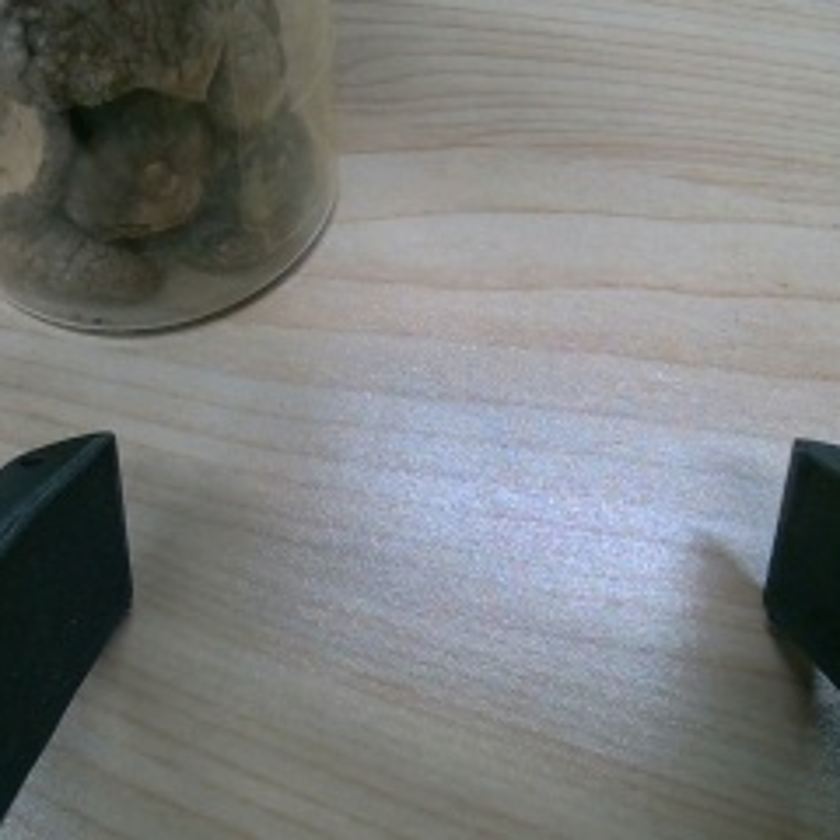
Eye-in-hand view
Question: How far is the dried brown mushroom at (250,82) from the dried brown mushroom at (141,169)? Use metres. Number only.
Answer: 0.017

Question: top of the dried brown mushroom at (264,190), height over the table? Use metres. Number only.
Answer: 0.025

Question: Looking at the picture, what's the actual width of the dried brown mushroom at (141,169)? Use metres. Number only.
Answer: 0.016

